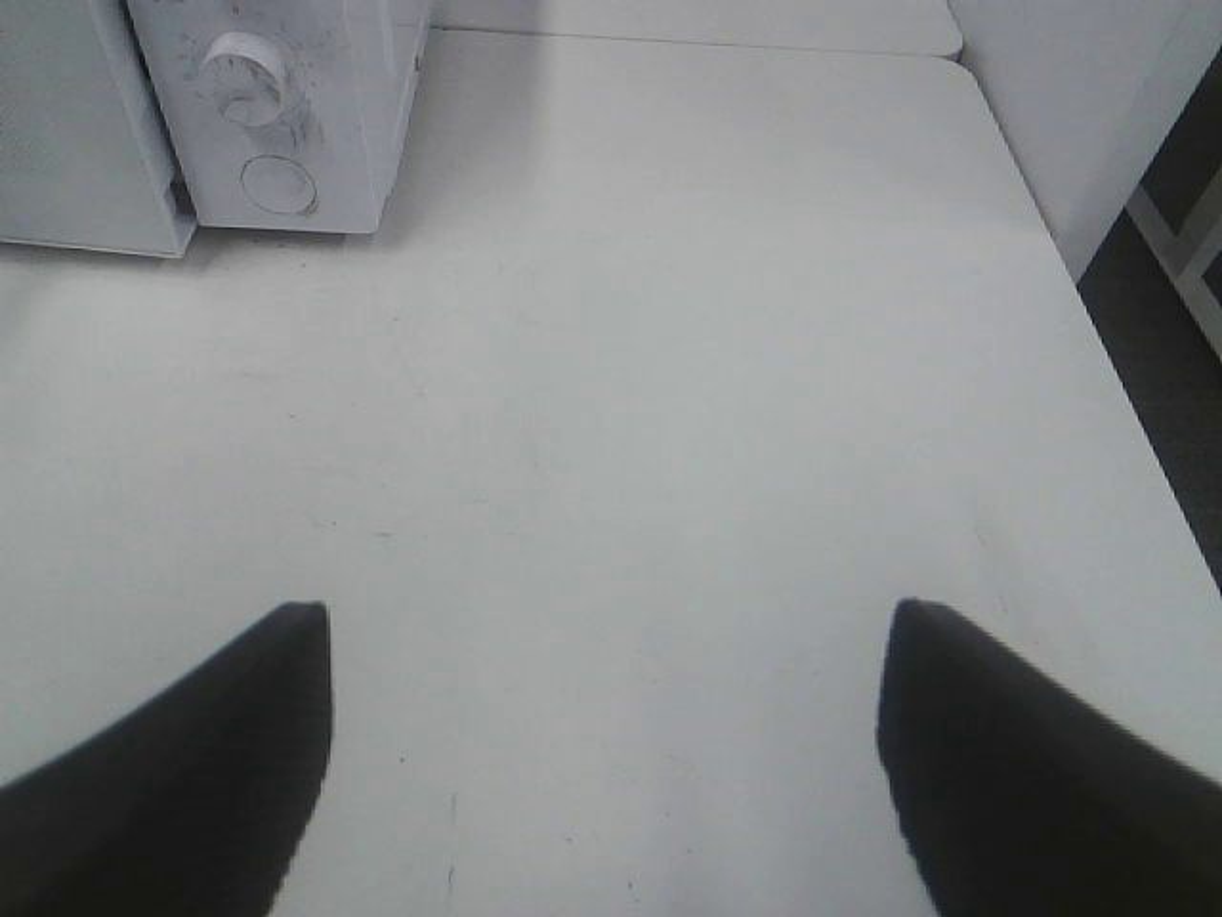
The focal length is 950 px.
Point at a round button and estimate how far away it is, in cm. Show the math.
Pixel: (277, 182)
Edge pixels: (241, 182), (315, 187)
Size in the image = sqrt((315 - 241)^2 + (187 - 182)^2) = 74 px
Real size: about 3.6 cm
Depth = focal length * real size / size in the image = 950 * 3.6 / 74 = 46.2 cm
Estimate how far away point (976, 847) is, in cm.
9.7
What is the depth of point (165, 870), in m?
0.076
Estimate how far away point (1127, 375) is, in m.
1.505
